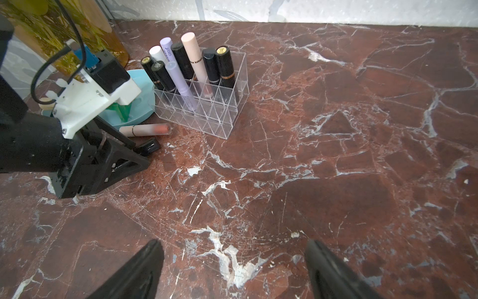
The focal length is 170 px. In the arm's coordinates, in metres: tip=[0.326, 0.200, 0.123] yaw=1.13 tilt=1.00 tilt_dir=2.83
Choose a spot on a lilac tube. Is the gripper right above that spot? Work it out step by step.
Lilac tube: at (173, 70)
Spot straight below the gripper: (253, 251)
Gap right in the picture ≈ -0.091 m
Gap up in the picture ≈ 0.200 m
Picture right, in the arm's axes = (cos(yaw), sin(yaw)) = (cos(1.13), sin(1.13)) = (0.427, 0.904)
Picture up, in the arm's axes = (-sin(yaw), cos(yaw)) = (-0.904, 0.427)
Move = gap right * picture right + gap up * picture up = -0.091 * (0.427, 0.904) + 0.200 * (-0.904, 0.427) = (-0.220, 0.003) m
Target = tip + move = (0.326, 0.200) + (-0.220, 0.003) = (0.106, 0.203) m
Distance to move = sqrt((-0.220)^2 + 0.003^2) = 0.220 m
Lined up (within 0.02 m)? 0.220 >= 0.02, so no
